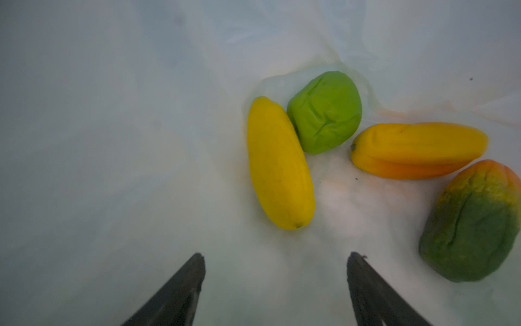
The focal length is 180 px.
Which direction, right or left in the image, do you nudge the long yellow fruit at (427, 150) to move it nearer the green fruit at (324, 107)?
Left
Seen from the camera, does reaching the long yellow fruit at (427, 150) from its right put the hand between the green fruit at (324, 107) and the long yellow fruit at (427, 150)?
No
